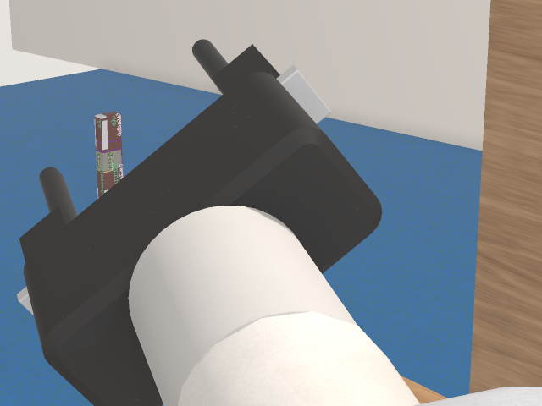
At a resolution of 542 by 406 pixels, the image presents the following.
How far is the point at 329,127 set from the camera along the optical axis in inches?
164.35

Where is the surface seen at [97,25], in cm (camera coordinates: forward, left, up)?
(486.8, 62.6, 64.1)

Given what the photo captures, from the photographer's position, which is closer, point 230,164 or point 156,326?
point 156,326

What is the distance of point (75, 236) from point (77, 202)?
3.109 meters

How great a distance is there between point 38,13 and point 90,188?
1.651 metres

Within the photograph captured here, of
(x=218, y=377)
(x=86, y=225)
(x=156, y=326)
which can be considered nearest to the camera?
(x=218, y=377)

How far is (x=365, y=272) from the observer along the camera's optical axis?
9.963 feet

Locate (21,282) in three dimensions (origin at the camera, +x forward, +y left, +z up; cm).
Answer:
(298.3, 55.2, -17.5)

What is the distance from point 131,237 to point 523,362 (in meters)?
0.600

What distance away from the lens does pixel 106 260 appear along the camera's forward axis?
39.2 centimetres

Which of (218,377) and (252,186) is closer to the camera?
(218,377)

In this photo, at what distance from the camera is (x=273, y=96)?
0.403 metres

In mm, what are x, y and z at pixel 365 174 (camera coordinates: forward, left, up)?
(3721, -261, 78)

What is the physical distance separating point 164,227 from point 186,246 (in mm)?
28

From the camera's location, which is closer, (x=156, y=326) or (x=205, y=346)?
(x=205, y=346)

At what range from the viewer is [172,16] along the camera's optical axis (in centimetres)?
461.4

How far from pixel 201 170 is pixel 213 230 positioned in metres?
0.039

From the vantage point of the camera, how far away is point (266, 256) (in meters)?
0.346

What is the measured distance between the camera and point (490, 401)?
0.879 ft

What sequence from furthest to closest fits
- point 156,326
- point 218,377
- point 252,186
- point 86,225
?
point 86,225 > point 252,186 > point 156,326 > point 218,377

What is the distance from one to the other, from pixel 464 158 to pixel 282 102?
11.521 feet

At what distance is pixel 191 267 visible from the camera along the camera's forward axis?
34.8cm

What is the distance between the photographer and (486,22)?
381.9 centimetres
